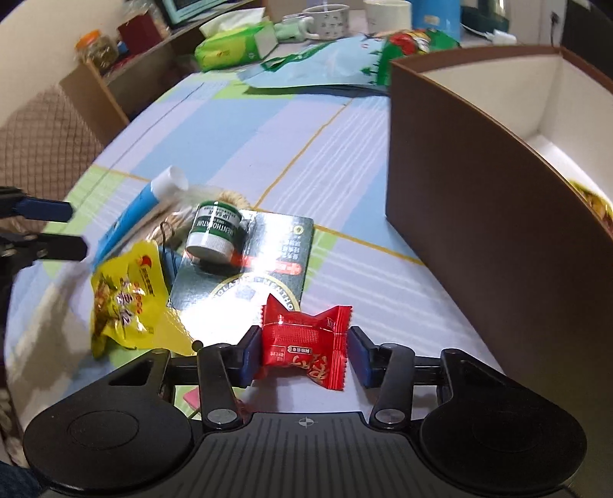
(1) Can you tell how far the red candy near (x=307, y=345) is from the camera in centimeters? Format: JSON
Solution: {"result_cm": 14.7}
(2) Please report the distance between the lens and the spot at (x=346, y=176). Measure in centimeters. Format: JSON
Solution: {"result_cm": 23.0}
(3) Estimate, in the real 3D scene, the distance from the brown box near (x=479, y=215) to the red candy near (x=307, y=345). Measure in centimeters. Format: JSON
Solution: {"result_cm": 10.6}
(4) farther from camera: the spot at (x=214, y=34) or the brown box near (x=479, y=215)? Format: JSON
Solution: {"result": "spot at (x=214, y=34)"}
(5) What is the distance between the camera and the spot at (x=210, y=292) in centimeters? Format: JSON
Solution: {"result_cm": 18.4}
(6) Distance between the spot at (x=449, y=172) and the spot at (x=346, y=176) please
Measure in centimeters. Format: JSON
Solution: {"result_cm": 12.8}
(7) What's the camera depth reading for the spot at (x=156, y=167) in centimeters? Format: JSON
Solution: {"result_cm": 29.9}
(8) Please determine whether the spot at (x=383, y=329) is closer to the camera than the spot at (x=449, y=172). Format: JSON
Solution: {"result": false}
